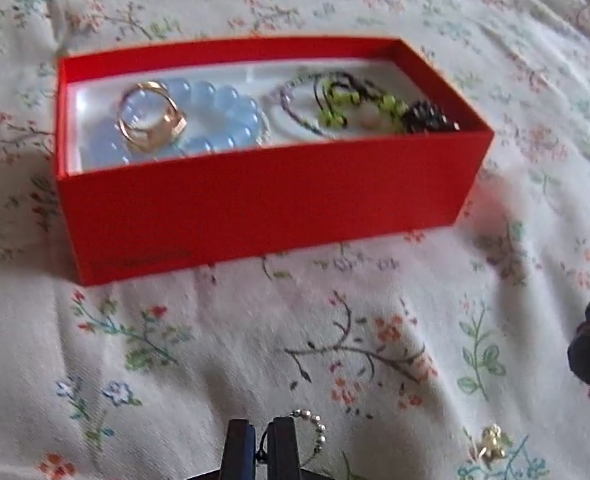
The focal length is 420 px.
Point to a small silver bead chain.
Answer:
(311, 428)

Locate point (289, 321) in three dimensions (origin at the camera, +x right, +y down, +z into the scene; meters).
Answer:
(-0.002, 0.030, 0.186)

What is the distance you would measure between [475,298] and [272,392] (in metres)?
0.101

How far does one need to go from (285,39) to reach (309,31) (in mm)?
127

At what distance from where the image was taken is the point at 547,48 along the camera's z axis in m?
0.409

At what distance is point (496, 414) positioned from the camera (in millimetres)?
176

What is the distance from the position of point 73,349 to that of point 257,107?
0.431ft

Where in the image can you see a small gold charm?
(492,442)

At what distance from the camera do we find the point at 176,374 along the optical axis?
0.167m

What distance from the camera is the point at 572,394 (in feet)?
0.604

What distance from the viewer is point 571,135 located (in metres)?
0.317

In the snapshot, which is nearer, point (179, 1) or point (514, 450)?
point (514, 450)

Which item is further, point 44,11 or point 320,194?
point 44,11

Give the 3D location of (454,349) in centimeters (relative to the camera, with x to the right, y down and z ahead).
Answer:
(6.5, 4.3, 19.2)

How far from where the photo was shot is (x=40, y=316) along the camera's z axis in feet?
0.561

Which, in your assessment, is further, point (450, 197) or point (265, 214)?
point (450, 197)

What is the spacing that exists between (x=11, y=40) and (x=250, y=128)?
0.224 meters

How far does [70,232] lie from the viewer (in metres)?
0.169

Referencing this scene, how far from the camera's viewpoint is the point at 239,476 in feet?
0.295
